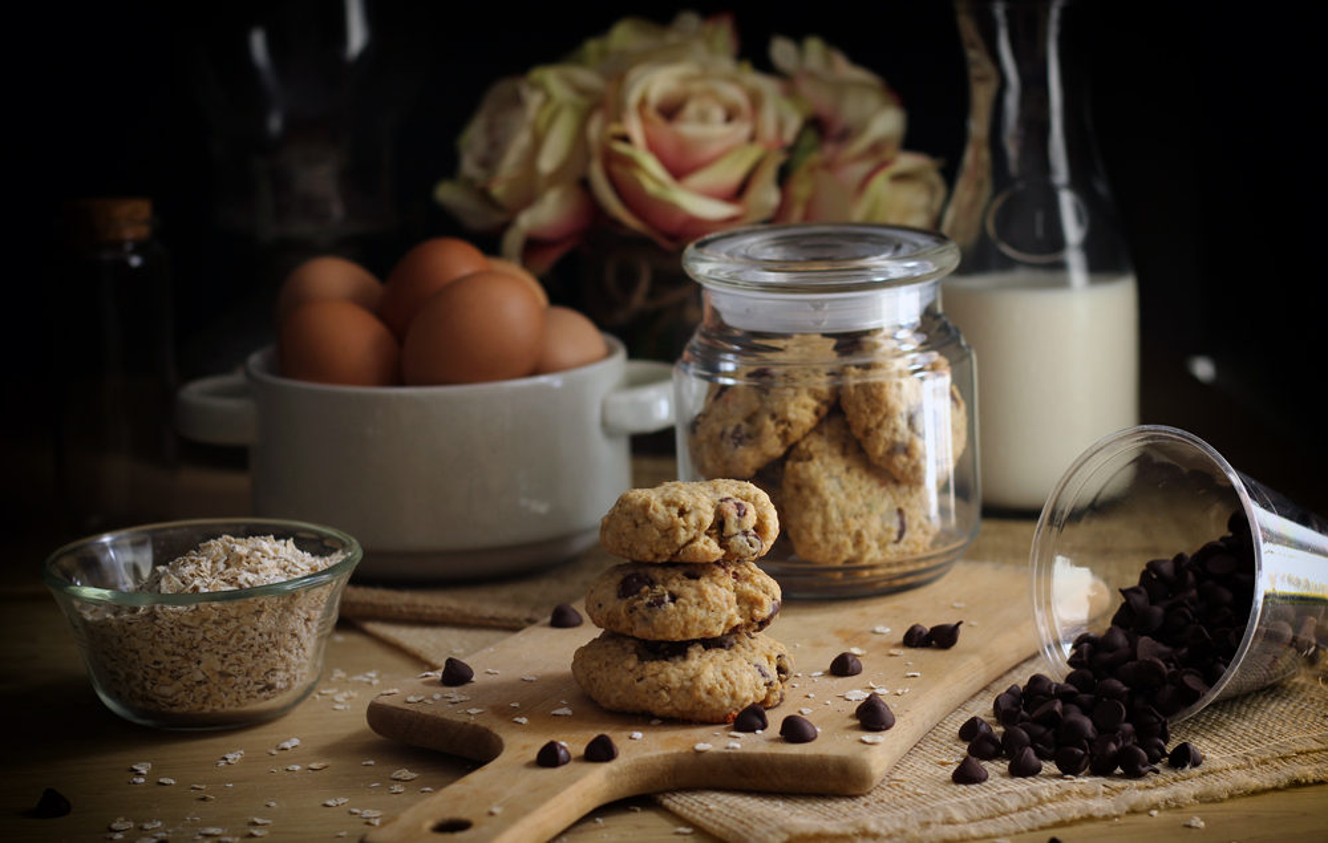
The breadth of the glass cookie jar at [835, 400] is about 10.9 centimeters.
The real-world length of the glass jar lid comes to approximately 9.4 centimeters.
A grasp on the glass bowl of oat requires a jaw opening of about 8.7 centimeters.
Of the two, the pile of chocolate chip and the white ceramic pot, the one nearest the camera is the pile of chocolate chip.
